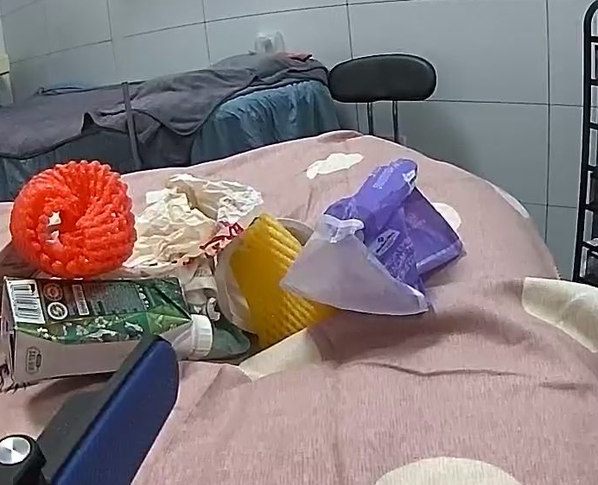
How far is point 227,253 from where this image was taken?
0.373m

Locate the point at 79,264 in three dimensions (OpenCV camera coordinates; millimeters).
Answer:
(-125, 15, 285)

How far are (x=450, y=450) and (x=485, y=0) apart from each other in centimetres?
132.7

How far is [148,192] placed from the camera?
0.641 meters

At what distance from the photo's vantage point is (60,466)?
0.077m

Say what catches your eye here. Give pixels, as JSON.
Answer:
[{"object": "purple wrapper", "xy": [383, 246]}]

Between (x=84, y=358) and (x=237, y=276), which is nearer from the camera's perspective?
(x=84, y=358)

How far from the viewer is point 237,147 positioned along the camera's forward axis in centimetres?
115.9

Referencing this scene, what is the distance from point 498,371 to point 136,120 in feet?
3.375

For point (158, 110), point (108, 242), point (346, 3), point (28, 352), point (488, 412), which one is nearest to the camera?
point (488, 412)

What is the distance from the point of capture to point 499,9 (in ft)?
4.015

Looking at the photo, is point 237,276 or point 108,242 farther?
point 237,276

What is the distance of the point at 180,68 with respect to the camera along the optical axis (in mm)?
1934

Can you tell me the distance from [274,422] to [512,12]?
1.307 metres

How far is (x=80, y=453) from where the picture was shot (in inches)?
3.20

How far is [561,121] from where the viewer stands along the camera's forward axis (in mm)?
1260

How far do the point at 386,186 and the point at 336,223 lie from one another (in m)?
0.049

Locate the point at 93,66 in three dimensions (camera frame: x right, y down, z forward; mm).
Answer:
(-974, -777, 2233)
